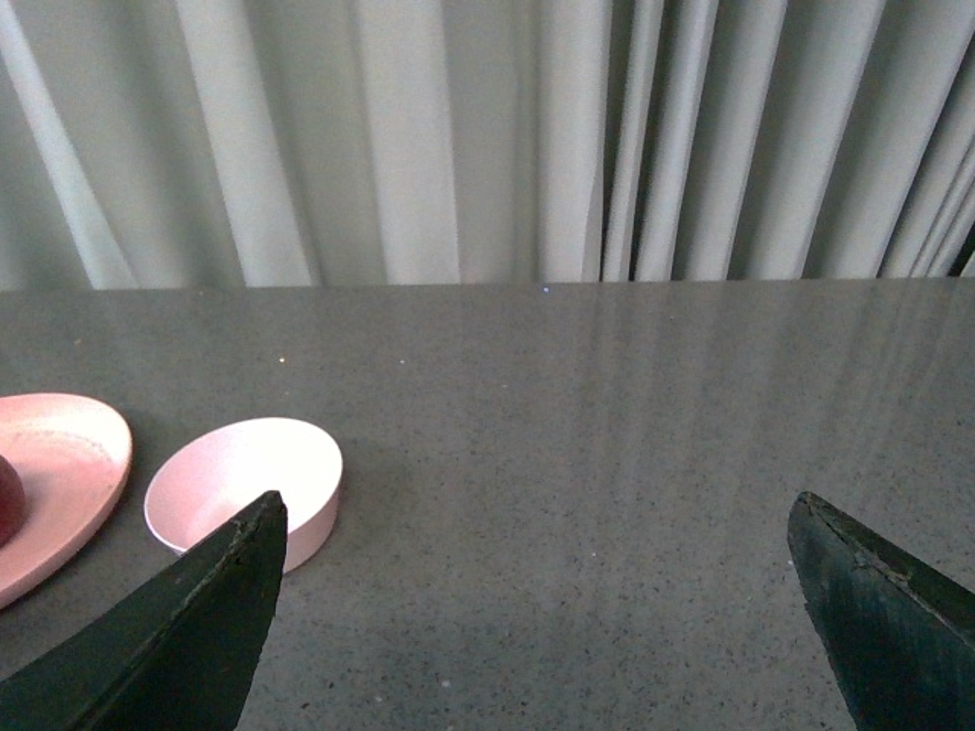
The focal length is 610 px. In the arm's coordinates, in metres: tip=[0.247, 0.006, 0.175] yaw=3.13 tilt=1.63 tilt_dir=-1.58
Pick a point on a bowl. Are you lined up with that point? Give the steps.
Bowl: pixel (244, 480)
Where the gripper would land if lowered vertically: below the image
Gap right in the image ~ -0.193 m
Gap up in the image ~ 0.276 m
Image right, in the arm's axes = (cos(yaw), sin(yaw)) = (cos(3.13), sin(3.13)) = (-1.000, 0.012)
Image up, in the arm's axes = (-sin(yaw), cos(yaw)) = (-0.012, -1.000)
Move = gap right * image right + gap up * image up = -0.193 * (-1.000, 0.012) + 0.276 * (-0.012, -1.000) = (0.190, -0.278) m
Goal = tip + move = (0.247, 0.006) + (0.190, -0.278) = (0.437, -0.272) m
Distance to move = sqrt(0.190**2 + (-0.278)**2) = 0.337 m
Lined up (within 0.02 m)? 0.337 >= 0.02, so no
